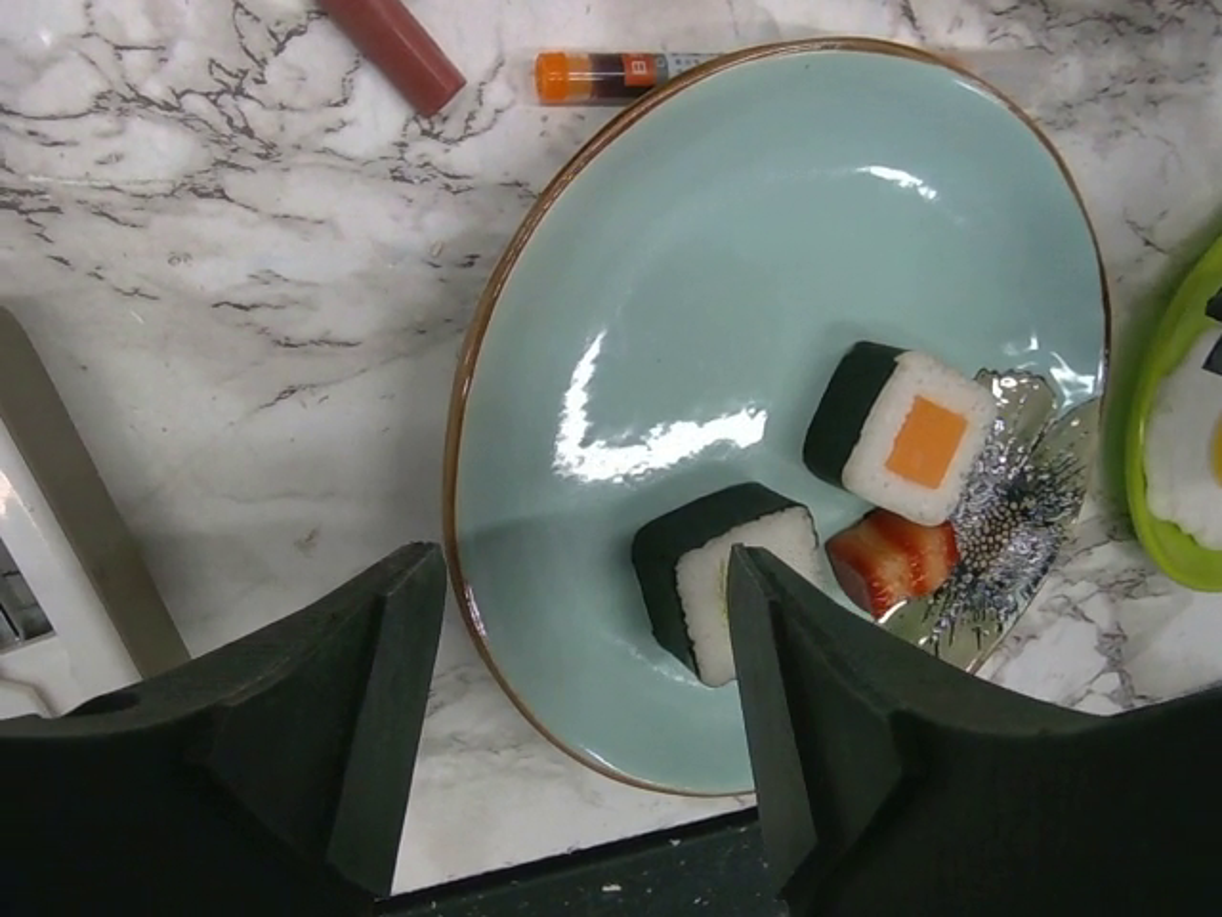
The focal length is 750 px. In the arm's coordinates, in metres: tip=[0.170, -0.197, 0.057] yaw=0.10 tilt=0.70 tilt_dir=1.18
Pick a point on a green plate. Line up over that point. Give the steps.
Green plate: pixel (1186, 562)
Spot straight below the gripper: (535, 510)
Gap right in the image ~ 0.255 m
Gap up in the image ~ -0.052 m
Image right, in the arm's axes = (cos(yaw), sin(yaw)) = (cos(0.10), sin(0.10)) = (0.995, 0.100)
Image up, in the arm's axes = (-sin(yaw), cos(yaw)) = (-0.100, 0.995)
Move = gap right * image right + gap up * image up = 0.255 * (0.995, 0.100) + (-0.052) * (-0.100, 0.995) = (0.259, -0.026) m
Target = tip + move = (0.170, -0.197) + (0.259, -0.026) = (0.429, -0.223) m
Distance to move = sqrt(0.259**2 + (-0.026)**2) = 0.260 m
Lined up to begin with (within 0.02 m)? 0.260 >= 0.02, so no
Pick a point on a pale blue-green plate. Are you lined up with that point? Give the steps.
Pale blue-green plate: pixel (808, 199)
Spot straight below the gripper: (535, 510)
Gap right in the image ~ 0.077 m
Gap up in the image ~ 0.074 m
Image right, in the arm's axes = (cos(yaw), sin(yaw)) = (cos(0.10), sin(0.10)) = (0.995, 0.100)
Image up, in the arm's axes = (-sin(yaw), cos(yaw)) = (-0.100, 0.995)
Move = gap right * image right + gap up * image up = 0.077 * (0.995, 0.100) + 0.074 * (-0.100, 0.995) = (0.069, 0.081) m
Target = tip + move = (0.170, -0.197) + (0.069, 0.081) = (0.239, -0.116) m
Distance to move = sqrt(0.069**2 + 0.081**2) = 0.106 m
Lined up (within 0.02 m)? 0.106 >= 0.02, so no
